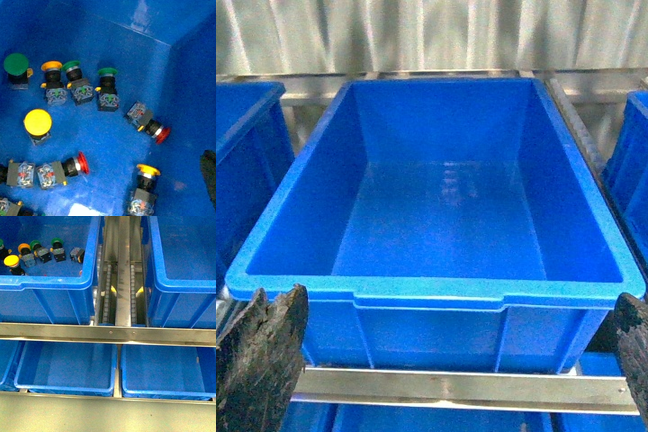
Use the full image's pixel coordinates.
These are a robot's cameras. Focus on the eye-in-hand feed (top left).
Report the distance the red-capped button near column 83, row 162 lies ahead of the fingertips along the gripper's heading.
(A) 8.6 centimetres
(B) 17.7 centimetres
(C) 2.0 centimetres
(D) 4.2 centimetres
(B)
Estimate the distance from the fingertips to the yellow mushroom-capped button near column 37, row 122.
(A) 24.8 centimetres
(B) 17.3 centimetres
(A)
